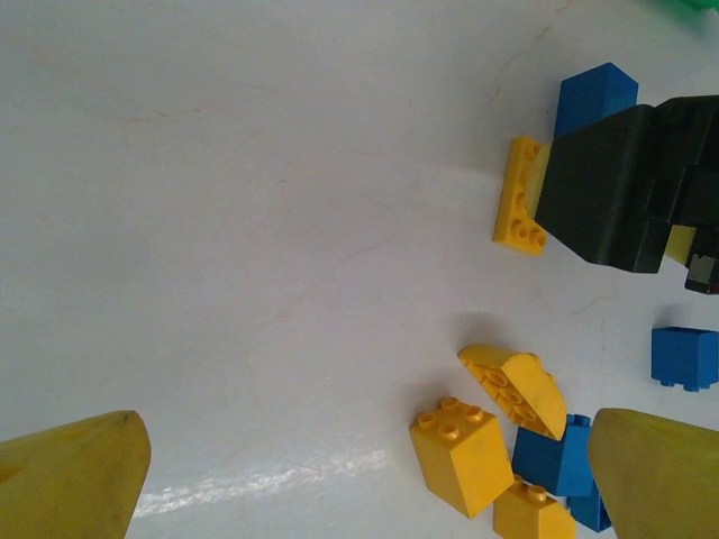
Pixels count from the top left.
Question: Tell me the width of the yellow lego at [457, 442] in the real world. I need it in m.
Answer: 0.043 m.

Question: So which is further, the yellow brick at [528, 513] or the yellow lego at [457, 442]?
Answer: The yellow brick.

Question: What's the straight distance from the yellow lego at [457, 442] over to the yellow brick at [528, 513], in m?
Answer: 0.077 m.

